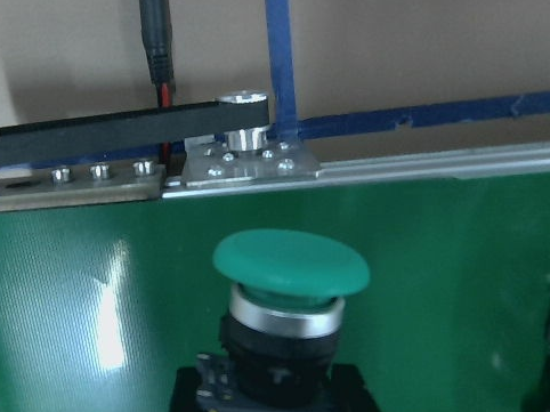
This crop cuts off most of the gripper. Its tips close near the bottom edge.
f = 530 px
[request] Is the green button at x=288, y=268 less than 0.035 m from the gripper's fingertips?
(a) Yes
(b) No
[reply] b
